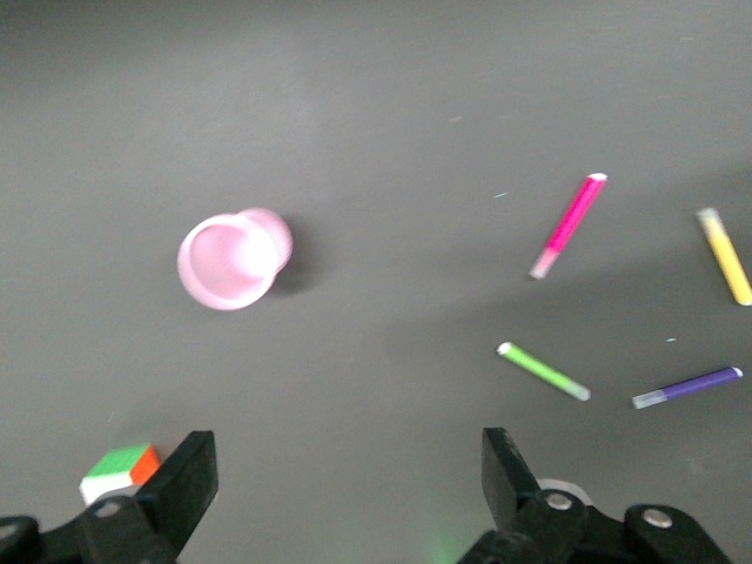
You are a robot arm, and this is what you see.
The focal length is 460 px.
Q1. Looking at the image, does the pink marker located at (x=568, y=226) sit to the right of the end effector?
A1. Yes.

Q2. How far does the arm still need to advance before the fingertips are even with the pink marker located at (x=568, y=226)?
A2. 36.6 cm.

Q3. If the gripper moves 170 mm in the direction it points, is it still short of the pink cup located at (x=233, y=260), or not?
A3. Yes.

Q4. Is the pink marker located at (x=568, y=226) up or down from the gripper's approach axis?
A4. Up.

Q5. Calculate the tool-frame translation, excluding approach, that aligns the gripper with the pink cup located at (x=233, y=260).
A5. Left 16.0 cm and up 6.1 cm.

